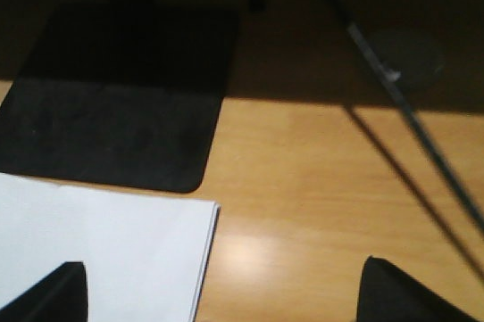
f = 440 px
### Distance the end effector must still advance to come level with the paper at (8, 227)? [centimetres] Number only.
16.8

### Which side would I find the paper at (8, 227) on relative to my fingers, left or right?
left

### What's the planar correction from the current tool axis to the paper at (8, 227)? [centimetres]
left by 14.5, then down by 6.7

